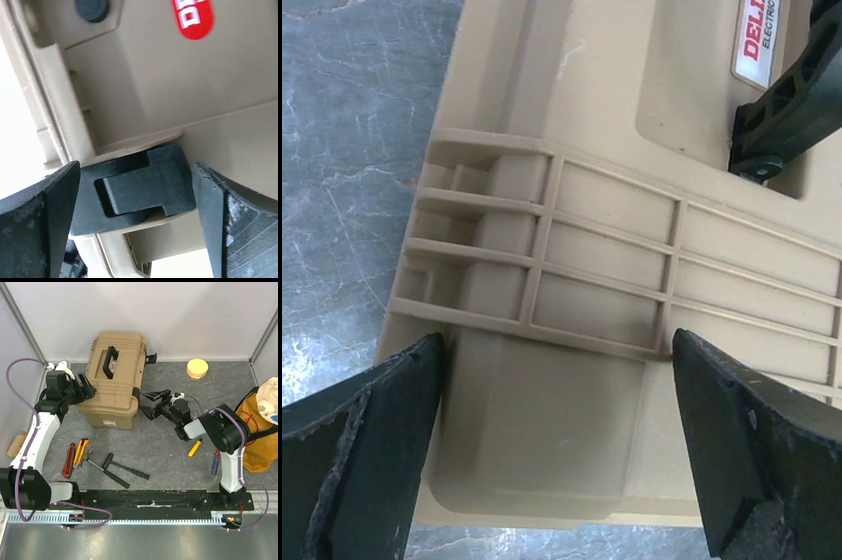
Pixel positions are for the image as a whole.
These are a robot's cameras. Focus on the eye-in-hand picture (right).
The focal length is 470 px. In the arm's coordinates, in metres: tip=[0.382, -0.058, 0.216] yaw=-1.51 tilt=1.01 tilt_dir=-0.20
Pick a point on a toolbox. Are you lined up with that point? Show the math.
Toolbox: at (591, 272)
Going straight down, the gripper lands at: (556, 346)
Offset right in the image ≈ 0.007 m
Offset up in the image ≈ 0.024 m
Image right, in the arm's axes = (cos(yaw), sin(yaw)) = (cos(-1.51), sin(-1.51)) = (0.061, -0.998)
Image up, in the arm's axes = (-sin(yaw), cos(yaw)) = (0.998, 0.061)
Move = offset right × image right + offset up × image up = 0.007 × (0.061, -0.998) + 0.024 × (0.998, 0.061) = (0.024, -0.006) m
New position = tip + move = (0.382, -0.058) + (0.024, -0.006) = (0.406, -0.064) m
Length of the move = √(0.024² + (-0.006)²) = 0.025 m
Lined up (within 0.02 m)? 0.025 ≥ 0.02, so no
